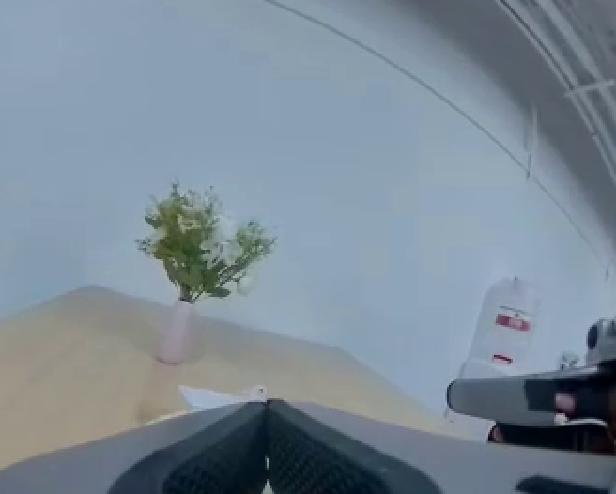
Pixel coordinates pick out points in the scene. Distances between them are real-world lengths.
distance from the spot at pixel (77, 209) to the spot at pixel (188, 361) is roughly 27.6 inches
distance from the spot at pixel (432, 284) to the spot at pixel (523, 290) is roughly 22.7 inches
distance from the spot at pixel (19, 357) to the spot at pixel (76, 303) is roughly 14.0 inches
